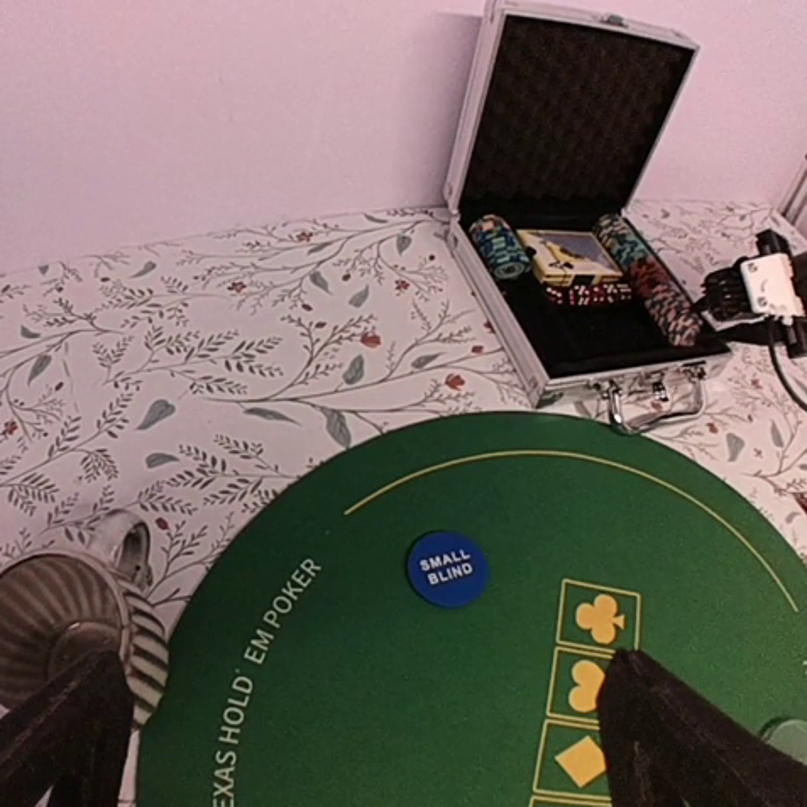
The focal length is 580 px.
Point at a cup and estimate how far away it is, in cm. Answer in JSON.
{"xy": [58, 604], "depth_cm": 26.5}
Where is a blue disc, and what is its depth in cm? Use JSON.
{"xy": [445, 565], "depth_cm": 33.4}
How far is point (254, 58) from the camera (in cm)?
40.3
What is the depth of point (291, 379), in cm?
42.0
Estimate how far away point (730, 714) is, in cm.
27.6
